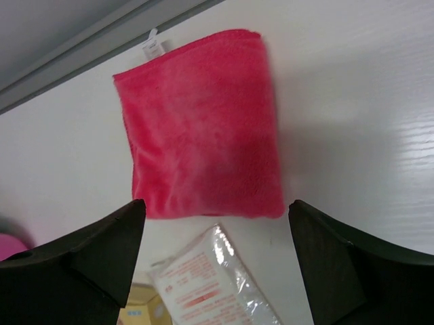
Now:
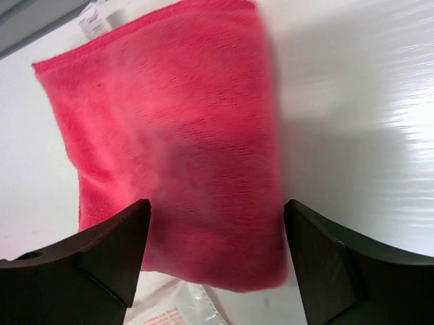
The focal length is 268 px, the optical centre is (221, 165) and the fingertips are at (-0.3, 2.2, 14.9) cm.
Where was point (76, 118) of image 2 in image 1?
[138, 111]
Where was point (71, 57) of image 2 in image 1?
[139, 70]
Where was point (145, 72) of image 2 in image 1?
[189, 78]
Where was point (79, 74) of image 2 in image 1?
[143, 81]
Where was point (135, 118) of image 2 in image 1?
[181, 110]
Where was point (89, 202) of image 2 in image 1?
[144, 170]
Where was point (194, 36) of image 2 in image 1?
[222, 54]
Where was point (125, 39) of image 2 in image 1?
[176, 58]
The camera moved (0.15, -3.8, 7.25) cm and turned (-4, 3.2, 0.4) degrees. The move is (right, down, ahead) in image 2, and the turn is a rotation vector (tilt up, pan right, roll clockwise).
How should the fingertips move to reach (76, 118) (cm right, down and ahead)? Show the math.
In image 1: (138, 111)
Lens distortion: small
Without the rotation = (138, 111) rotated by (4, -3.2, -0.4) degrees = (119, 91)
Shift in x = 119 - 76 = 43 px
Pixels from centre = 119 - 221 = -102 px
Depth = (focal length × move right - pixels from centre × move ahead) / shift = (268 × 0.15 - (-102) × 7.25) / 43 = (40.2 - (-739.5)) / 43 = 779.7 / 43 = 18.1 cm
Right of the camera ≈ -10.0 cm
Down from the camera ≈ -3.2 cm
From the fingertips = (right, down, depth) - fingertips = (-10.0, -3.2, 18.1) - (-0.3, 2.2, 14.9) = (-9.7, -5.4, 3.2) cm
Between the fingers? no
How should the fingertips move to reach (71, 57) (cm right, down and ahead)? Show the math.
In image 1: (139, 70)
Lens distortion: small
Without the rotation = (139, 70) rotated by (4, -3.2, -0.4) degrees = (119, 47)
Shift in x = 119 - 71 = 48 px
Pixels from centre = 119 - 221 = -102 px
Depth = (focal length × move right - pixels from centre × move ahead) / shift = (268 × 0.15 - (-102) × 7.25) / 48 = (40.2 - (-739.5)) / 48 = 779.7 / 48 = 16.2 cm
Right of the camera ≈ -9.2 cm
Down from the camera ≈ -6.6 cm
From the fingertips = (right, down, depth) - fingertips = (-9.2, -6.6, 16.2) - (-0.3, 2.2, 14.9) = (-8.9, -8.8, 1.3) cm
Between the fingers? no
